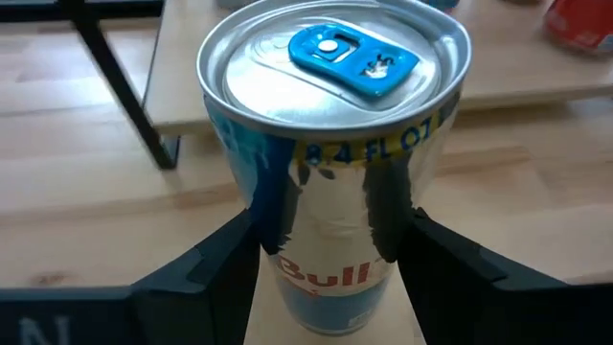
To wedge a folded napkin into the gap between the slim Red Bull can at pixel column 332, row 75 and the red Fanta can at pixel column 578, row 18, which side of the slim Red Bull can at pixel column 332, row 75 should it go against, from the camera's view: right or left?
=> right
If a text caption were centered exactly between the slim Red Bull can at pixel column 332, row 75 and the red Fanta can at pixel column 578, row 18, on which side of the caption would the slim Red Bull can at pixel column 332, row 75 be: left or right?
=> left
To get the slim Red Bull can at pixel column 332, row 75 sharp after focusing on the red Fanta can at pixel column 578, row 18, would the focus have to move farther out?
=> no
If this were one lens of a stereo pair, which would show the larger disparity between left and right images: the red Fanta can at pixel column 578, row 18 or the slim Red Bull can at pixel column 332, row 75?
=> the slim Red Bull can
